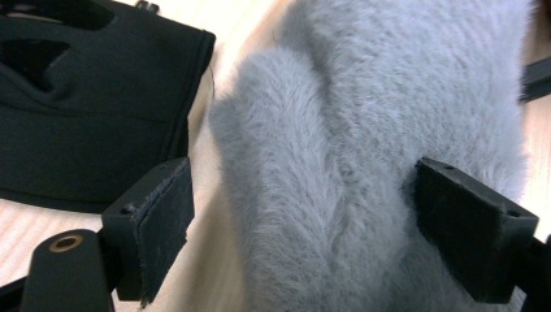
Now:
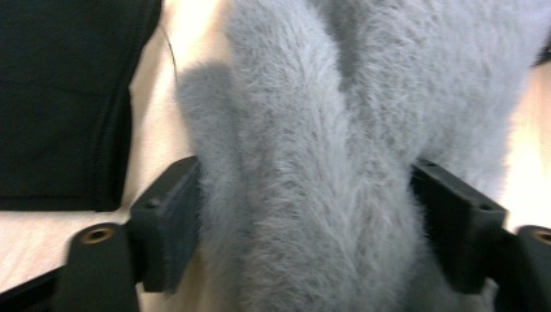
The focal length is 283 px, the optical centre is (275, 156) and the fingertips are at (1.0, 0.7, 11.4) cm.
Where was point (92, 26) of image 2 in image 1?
[161, 68]
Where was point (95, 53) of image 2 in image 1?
[162, 89]
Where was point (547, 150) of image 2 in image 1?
out of view
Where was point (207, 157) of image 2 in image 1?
[238, 175]
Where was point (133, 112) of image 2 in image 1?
[189, 136]
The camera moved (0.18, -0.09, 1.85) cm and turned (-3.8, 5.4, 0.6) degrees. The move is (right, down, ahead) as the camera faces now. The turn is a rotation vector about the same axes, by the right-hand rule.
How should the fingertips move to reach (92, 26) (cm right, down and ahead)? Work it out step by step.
Match in image 1: (161, 68)
Lens distortion: small
With the camera's turn undone = (161, 68) rotated by (3.8, -5.4, -0.6) degrees = (124, 44)
Parallax in x = 124 - 92 = 32 px
Pixels from centre = 124 - 275 = -151 px
Depth = (focal length * move right - pixels from centre * move ahead) / parallax = (283 * 0.18 - (-151) * 1.85) / 32 = (50.94 - (-279.35)) / 32 = 330.29 / 32 = 10.3 cm
Right of the camera = (x - centre x) * depth / focal length = (92 - 275) * 10.3 / 283 = -6.7 cm
Down from the camera = (y - centre y) * depth / focal length = (26 - 156) * 10.3 / 283 = -4.7 cm
Offset = (right, down, depth) - fingertips = (-6.7, -4.7, 10.3) - (1.0, 0.7, 11.4) = (-7.7, -5.4, -1.1) cm
Between the fingers? no
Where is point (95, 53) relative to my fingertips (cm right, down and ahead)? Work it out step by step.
Match in image 1: (162, 89)
Lens distortion: small
With the camera's turn undone = (162, 89) rotated by (3.8, -5.4, -0.6) degrees = (126, 67)
Parallax in x = 126 - 95 = 31 px
Pixels from centre = 126 - 275 = -149 px
Depth = (focal length * move right - pixels from centre * move ahead) / parallax = (283 * 0.18 - (-149) * 1.85) / 31 = (50.94 - (-275.65)) / 31 = 326.59 / 31 = 10.5 cm
Right of the camera = (x - centre x) * depth / focal length = (95 - 275) * 10.5 / 283 = -6.7 cm
Down from the camera = (y - centre y) * depth / focal length = (53 - 156) * 10.5 / 283 = -3.8 cm
Offset = (right, down, depth) - fingertips = (-6.7, -3.8, 10.5) - (1.0, 0.7, 11.4) = (-7.7, -4.5, -0.9) cm
Between the fingers? no
